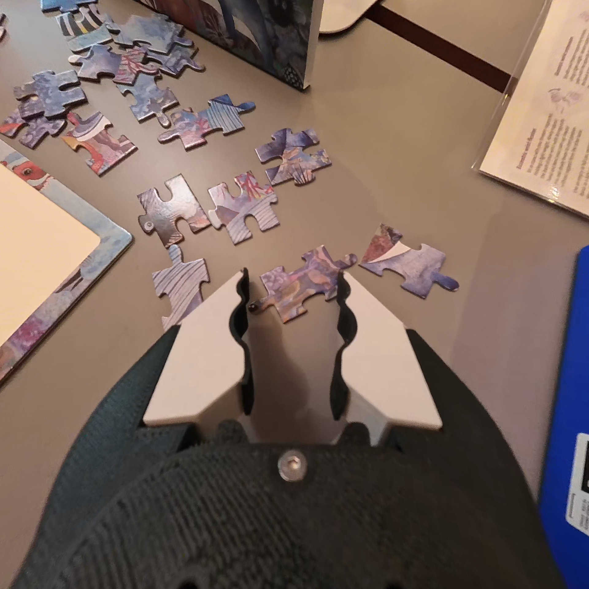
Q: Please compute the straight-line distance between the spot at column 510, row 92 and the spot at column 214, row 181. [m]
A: 0.237 m
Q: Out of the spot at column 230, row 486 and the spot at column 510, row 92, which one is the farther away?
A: the spot at column 510, row 92
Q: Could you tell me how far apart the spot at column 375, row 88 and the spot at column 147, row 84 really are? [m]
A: 0.179 m
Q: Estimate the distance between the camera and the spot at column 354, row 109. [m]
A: 0.189 m
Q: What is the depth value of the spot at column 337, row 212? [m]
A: 0.170 m
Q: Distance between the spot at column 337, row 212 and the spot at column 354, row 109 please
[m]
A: 0.089 m
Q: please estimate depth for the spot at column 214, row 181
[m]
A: 0.176 m
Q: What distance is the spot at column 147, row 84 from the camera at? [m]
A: 0.194 m
